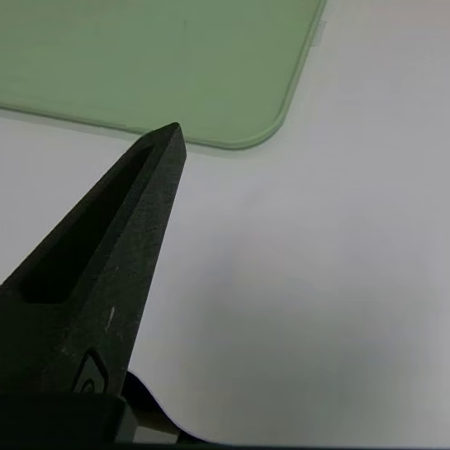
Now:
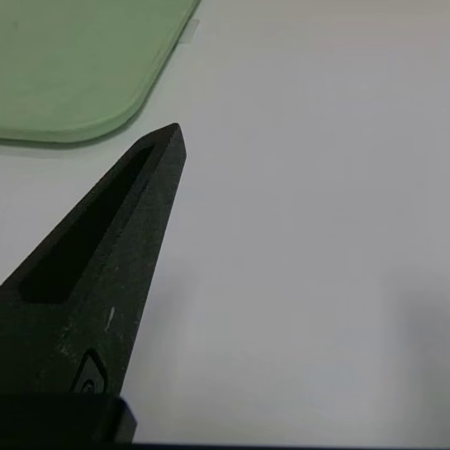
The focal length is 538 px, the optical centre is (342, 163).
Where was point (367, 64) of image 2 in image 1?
out of view
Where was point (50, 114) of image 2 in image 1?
[221, 118]
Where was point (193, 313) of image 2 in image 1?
[325, 291]
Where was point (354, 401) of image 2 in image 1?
[424, 363]
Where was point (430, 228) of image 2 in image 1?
out of view
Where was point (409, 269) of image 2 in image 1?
out of view
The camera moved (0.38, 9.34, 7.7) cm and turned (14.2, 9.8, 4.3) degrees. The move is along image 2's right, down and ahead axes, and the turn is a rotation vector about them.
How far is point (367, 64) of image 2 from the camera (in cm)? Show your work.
Same point in image 1: out of view, so can't triangulate
Depth by eye ≈ 33.2 cm
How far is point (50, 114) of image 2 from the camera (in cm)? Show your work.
Same point in image 1: (221, 118)
Lens distortion: small
Corrected for the turn = (221, 118) rotated by (-14.2, -9.8, -4.3) degrees = (119, 267)
Parallax in y = 267 − 114 = 153 px
Pixels from centre = 267 − 163 = 104 px
Depth = (focal length × move down − pixels from centre × move ahead) ÷ parallax = (538 × 9.34 − 104 × 7.7) ÷ 153 = (5024.92 − 800.8) ÷ 153 = 4224.12 ÷ 153 = 27.6 cm
